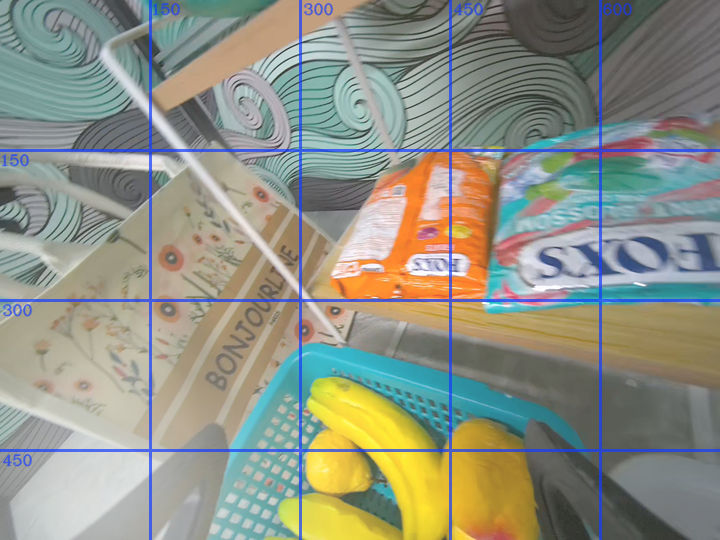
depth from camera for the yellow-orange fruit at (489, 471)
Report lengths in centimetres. The yellow-orange fruit at (489, 471) sits about 17.8 cm away.
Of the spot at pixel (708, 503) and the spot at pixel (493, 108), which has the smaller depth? The spot at pixel (708, 503) sits closer.
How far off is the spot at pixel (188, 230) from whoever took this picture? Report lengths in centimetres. Its depth is about 36.7 cm.
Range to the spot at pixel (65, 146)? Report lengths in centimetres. 59.3 cm, roughly.
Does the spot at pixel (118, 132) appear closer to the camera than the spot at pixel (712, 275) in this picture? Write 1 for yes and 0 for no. 0
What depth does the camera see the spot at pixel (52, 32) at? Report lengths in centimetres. It's about 56.7 cm away.
